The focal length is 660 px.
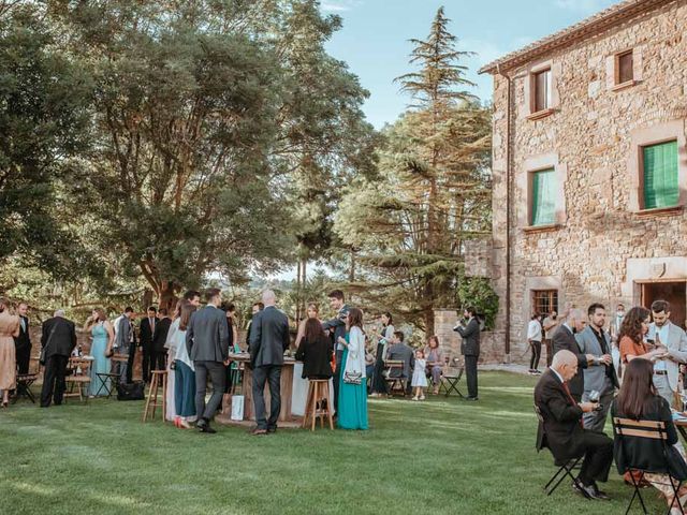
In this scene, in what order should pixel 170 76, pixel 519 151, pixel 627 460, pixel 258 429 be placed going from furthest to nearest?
1. pixel 519 151
2. pixel 170 76
3. pixel 258 429
4. pixel 627 460

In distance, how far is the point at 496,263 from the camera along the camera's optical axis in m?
20.9

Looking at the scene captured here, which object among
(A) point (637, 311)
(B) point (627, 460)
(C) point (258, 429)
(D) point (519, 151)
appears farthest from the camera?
(D) point (519, 151)

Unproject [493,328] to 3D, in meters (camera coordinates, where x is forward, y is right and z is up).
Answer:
(20.52, 4.62, -2.20)

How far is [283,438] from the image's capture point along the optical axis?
27.2 feet

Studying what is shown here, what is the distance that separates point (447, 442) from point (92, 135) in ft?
41.0

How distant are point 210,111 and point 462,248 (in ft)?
47.0

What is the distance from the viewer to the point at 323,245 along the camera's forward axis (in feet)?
101

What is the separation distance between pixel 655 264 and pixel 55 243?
47.3ft

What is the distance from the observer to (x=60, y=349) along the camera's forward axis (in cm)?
1094

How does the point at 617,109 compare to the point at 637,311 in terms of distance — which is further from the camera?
the point at 617,109

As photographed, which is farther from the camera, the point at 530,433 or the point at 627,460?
the point at 530,433

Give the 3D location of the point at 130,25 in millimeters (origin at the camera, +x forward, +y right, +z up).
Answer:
(17922, -5743, 6263)

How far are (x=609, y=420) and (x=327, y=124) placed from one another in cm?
1393

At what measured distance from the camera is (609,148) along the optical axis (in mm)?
18094

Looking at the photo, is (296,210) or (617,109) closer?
(617,109)

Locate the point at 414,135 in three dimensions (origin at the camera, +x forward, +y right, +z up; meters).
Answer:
(28.14, 3.02, 5.16)

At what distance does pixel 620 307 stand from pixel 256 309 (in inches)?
367

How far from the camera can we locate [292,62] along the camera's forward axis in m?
21.5

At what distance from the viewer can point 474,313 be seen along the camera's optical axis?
13.0 meters

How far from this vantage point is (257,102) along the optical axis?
18.3 meters

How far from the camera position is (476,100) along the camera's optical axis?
29062 mm

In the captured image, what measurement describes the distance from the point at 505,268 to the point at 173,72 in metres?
11.2
